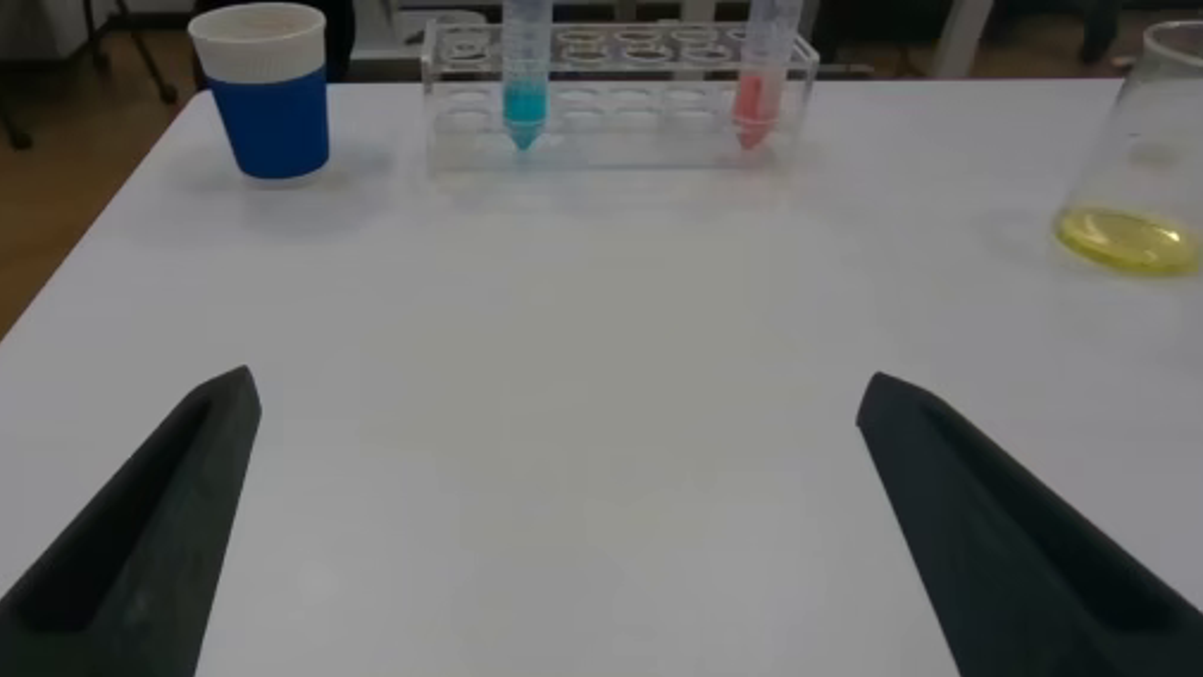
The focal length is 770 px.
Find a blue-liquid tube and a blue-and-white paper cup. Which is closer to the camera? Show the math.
Blue-liquid tube: at (520, 91), depth ≈ 46.8 cm
Blue-and-white paper cup: at (260, 46), depth ≈ 41.7 cm
Comparison: 41.7 < 46.8
Closer: blue-and-white paper cup
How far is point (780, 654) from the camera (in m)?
0.251
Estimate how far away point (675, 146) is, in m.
0.513
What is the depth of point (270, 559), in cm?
27.9
